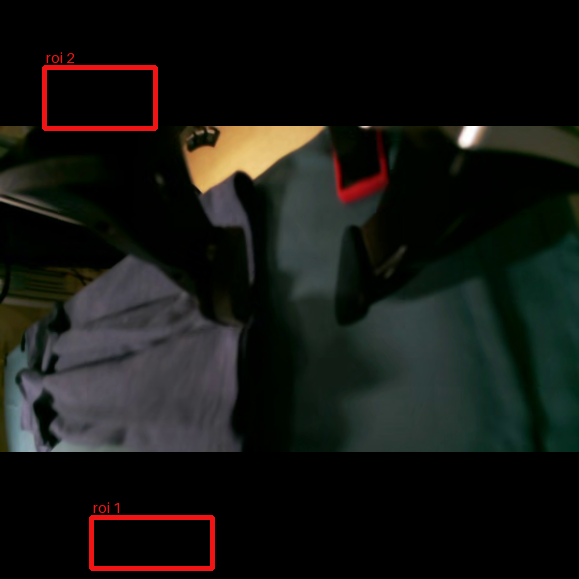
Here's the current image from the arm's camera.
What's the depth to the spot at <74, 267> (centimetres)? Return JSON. {"result_cm": 93.2}
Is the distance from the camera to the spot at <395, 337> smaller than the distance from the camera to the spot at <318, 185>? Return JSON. {"result": true}
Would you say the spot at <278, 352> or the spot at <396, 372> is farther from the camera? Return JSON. {"result": "spot at <278, 352>"}
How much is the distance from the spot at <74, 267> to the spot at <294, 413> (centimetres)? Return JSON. {"result_cm": 115.4}
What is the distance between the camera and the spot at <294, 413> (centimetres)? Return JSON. {"result_cm": 13.6}
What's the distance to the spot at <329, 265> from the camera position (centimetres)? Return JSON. {"result_cm": 14.0}
